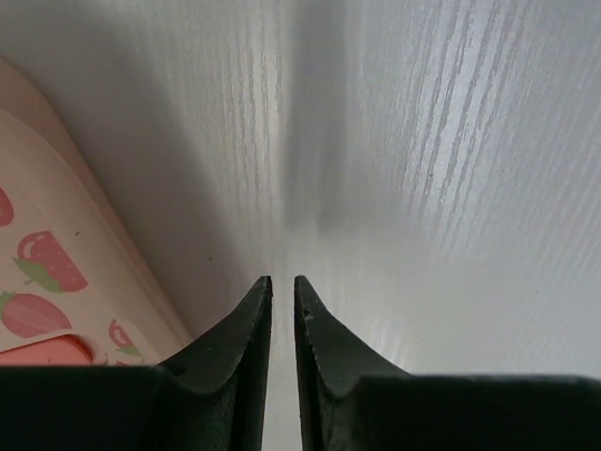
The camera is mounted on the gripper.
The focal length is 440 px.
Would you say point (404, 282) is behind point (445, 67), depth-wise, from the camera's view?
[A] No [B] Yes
B

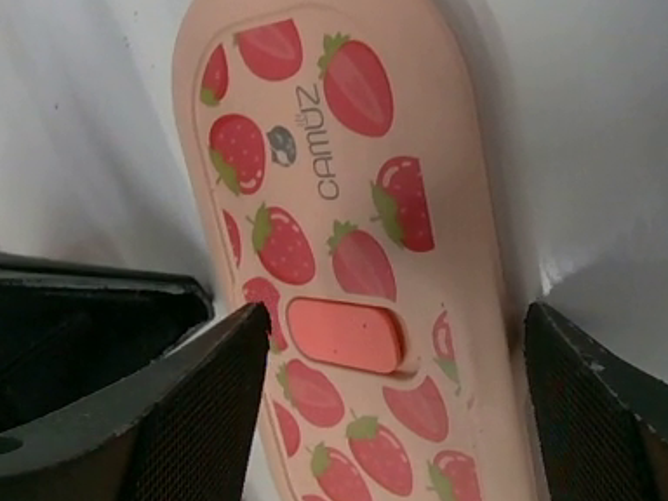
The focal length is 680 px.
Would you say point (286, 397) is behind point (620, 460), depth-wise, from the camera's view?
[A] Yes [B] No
A

